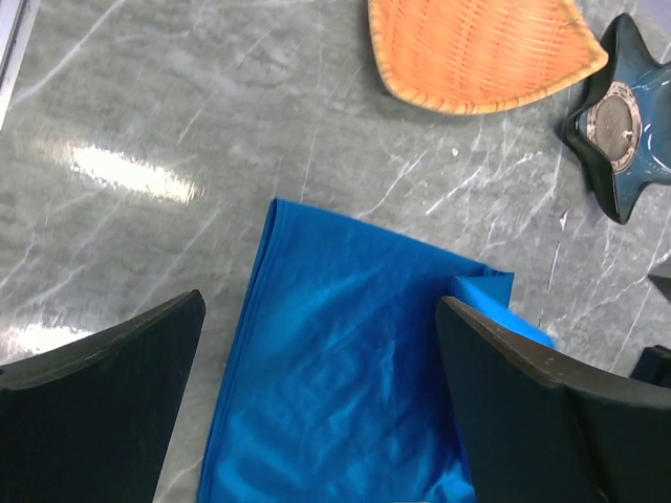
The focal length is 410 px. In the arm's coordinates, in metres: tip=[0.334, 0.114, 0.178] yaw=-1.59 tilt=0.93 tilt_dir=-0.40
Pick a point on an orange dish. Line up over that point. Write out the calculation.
Orange dish: pixel (451, 57)
Spot straight below the gripper: (224, 269)
Offset right in the picture ≈ 0.193 m
Offset up in the picture ≈ 0.187 m
Picture right, in the arm's axes = (cos(yaw), sin(yaw)) = (cos(-1.59), sin(-1.59)) = (-0.019, -1.000)
Picture up, in the arm's axes = (-sin(yaw), cos(yaw)) = (1.000, -0.019)
Move = offset right × picture right + offset up × picture up = 0.193 × (-0.019, -1.000) + 0.187 × (1.000, -0.019) = (0.183, -0.197) m
Target = tip + move = (0.334, 0.114) + (0.183, -0.197) = (0.517, -0.083) m
Distance to move = √(0.183² + (-0.197)²) = 0.269 m
Lined up before the move (within 0.02 m)? 0.269 ≥ 0.02, so no
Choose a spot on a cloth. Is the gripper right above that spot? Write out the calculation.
Cloth: pixel (333, 411)
Spot straight below the gripper: (224, 269)
Offset right in the picture ≈ 0.091 m
Offset up in the picture ≈ -0.121 m
Picture right, in the arm's axes = (cos(yaw), sin(yaw)) = (cos(-1.59), sin(-1.59)) = (-0.019, -1.000)
Picture up, in the arm's axes = (-sin(yaw), cos(yaw)) = (1.000, -0.019)
Move = offset right × picture right + offset up × picture up = 0.091 × (-0.019, -1.000) + (-0.121) × (1.000, -0.019) = (-0.123, -0.089) m
Target = tip + move = (0.334, 0.114) + (-0.123, -0.089) = (0.211, 0.025) m
Distance to move = √((-0.123)² + (-0.089)²) = 0.152 m
Lined up (within 0.02 m)? 0.152 ≥ 0.02, so no
